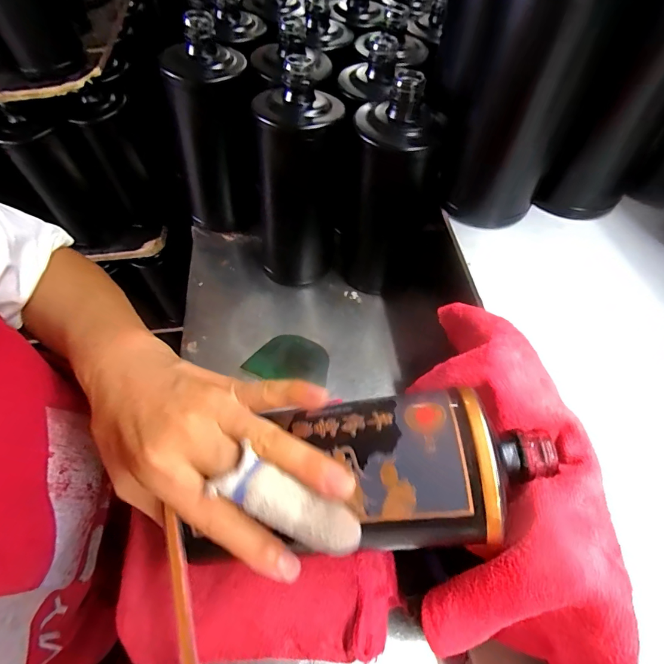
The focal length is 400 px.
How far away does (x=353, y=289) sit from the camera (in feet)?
1.467

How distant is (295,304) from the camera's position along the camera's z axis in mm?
428

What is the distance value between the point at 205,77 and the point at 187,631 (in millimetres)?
417

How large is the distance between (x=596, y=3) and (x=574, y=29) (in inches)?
0.82

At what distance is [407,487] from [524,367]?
97mm

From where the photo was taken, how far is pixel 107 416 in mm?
207

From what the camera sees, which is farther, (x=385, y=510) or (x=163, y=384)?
(x=163, y=384)

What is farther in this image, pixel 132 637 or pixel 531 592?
pixel 132 637

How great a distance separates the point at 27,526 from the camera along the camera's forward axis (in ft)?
0.674

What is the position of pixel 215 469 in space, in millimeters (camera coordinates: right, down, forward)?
(-54, 64, 180)

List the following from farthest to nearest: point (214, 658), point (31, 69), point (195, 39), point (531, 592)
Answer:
point (31, 69) → point (195, 39) → point (214, 658) → point (531, 592)

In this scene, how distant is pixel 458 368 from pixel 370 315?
0.184m

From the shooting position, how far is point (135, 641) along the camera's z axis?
0.736 feet

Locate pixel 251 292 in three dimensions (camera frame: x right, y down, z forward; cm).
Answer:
(-8.8, -4.3, 43.9)

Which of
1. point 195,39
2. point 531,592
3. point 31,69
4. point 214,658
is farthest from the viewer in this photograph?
point 31,69

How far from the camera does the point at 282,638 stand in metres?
0.229

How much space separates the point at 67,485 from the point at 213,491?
13.9cm

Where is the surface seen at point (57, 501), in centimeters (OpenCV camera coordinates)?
(-16.5, 10.2, 23.2)

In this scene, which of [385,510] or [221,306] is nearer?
[385,510]

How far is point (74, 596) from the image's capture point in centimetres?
28.8

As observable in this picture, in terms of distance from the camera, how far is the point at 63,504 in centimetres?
23.4

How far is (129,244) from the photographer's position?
1.935ft

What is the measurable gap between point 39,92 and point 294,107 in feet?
1.060
